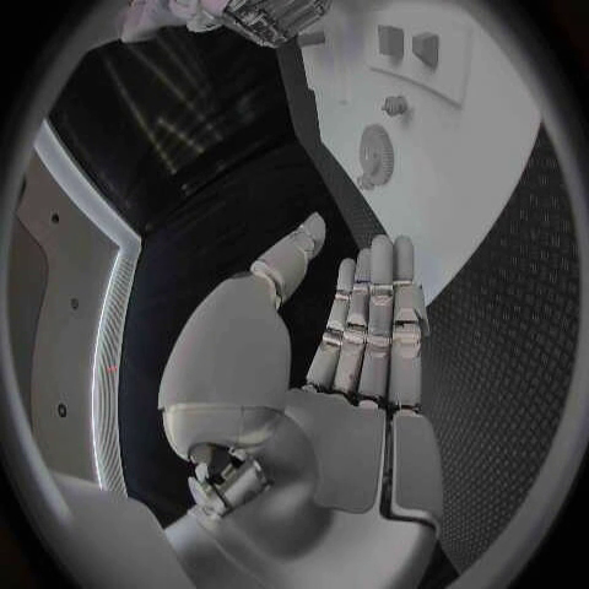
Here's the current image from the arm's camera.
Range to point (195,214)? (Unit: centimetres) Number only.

118.0

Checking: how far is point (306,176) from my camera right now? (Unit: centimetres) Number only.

105.7

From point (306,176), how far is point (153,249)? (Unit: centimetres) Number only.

145.4

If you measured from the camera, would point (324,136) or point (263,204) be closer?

point (324,136)

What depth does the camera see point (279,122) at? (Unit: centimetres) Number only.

102.8

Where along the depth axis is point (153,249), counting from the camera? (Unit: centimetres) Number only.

117.8

